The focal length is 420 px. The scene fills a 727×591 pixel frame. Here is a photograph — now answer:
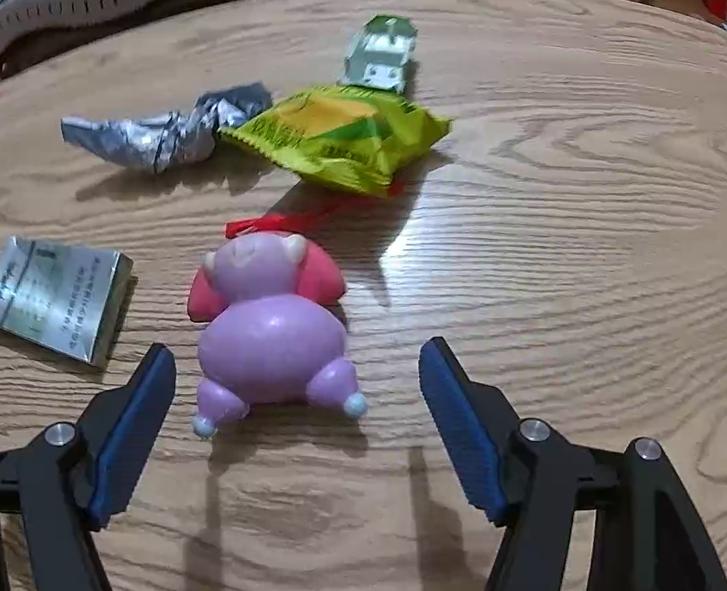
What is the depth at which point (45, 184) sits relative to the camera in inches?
8.67

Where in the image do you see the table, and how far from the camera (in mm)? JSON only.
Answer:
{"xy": [607, 239], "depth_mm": 186}

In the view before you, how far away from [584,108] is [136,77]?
0.32m

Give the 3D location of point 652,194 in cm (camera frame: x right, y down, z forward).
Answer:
(16.9, -5.0, 19.5)

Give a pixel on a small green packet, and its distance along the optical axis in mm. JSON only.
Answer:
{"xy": [384, 53], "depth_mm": 214}

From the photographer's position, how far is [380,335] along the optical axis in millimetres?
174

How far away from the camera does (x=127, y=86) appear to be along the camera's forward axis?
25.5 cm

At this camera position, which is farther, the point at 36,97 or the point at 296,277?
the point at 36,97

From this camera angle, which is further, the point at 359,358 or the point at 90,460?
the point at 359,358

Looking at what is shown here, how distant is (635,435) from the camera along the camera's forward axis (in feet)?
0.49

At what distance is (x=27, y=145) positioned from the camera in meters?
0.24

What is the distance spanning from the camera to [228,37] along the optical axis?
0.27 meters

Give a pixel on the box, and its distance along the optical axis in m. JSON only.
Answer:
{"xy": [58, 297], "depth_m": 0.169}

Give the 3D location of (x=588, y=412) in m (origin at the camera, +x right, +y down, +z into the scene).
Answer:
(0.096, 0.051, 0.156)

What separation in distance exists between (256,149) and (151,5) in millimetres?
737

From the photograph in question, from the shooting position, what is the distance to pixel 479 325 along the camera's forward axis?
17.3cm

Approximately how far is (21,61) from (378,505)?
109.0cm

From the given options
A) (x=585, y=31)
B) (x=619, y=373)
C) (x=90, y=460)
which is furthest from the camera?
(x=585, y=31)

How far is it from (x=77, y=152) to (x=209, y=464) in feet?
0.75

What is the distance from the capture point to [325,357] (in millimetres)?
140
